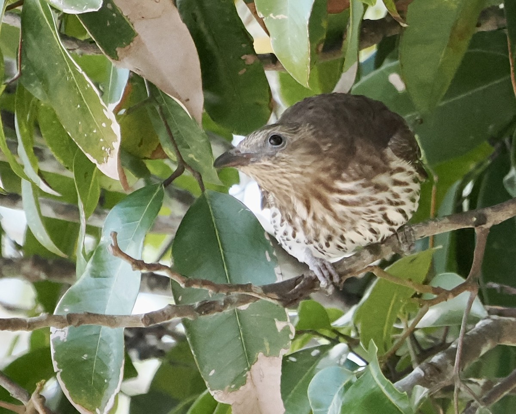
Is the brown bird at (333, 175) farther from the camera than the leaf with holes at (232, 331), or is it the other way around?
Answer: the brown bird
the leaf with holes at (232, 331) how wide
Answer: ~0.055 metres
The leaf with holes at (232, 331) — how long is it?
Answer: ~0.118 metres
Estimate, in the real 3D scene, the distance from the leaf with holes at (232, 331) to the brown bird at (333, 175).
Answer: ~0.155 metres
